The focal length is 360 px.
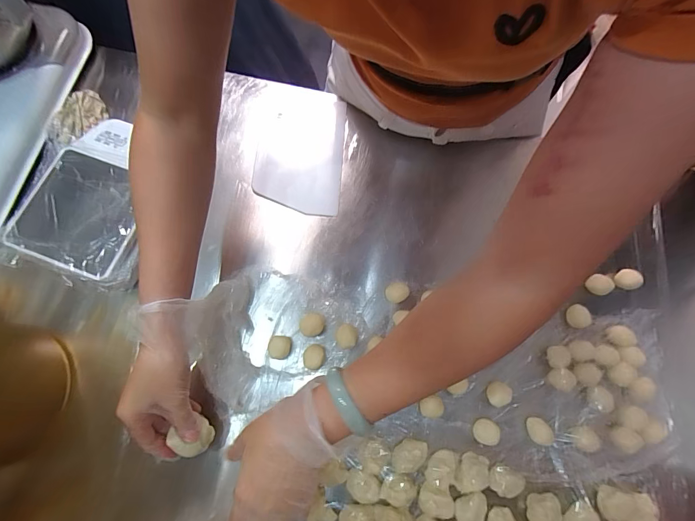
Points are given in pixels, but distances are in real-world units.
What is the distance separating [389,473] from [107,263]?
0.413 m

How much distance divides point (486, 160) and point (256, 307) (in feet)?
1.320

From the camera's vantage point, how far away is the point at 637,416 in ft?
1.399

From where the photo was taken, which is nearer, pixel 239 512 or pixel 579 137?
pixel 579 137

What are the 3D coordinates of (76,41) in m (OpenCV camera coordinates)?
(-0.431, -0.348, 0.566)

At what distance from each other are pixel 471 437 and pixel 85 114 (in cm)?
69.7

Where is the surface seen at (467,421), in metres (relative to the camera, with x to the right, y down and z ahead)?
(0.144, 0.194, 0.427)

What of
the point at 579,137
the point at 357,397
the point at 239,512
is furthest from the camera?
the point at 239,512

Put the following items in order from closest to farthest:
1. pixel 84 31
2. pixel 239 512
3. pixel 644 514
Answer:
pixel 239 512 → pixel 644 514 → pixel 84 31

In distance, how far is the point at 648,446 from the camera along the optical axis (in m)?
0.422

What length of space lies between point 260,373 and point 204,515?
16.7 cm

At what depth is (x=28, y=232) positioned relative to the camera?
44.1 cm

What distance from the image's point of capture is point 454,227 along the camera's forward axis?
51.2 cm

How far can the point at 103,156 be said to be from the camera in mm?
491

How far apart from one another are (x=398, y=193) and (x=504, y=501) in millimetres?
404

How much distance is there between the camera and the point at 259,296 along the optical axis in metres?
0.470

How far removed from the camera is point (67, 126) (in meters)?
0.527

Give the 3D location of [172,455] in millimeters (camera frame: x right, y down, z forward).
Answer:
(-185, 206, 376)

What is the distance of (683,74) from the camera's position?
6.13 inches

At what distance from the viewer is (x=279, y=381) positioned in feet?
1.438

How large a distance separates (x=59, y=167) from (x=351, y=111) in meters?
0.412

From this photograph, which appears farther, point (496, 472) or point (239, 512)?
point (496, 472)
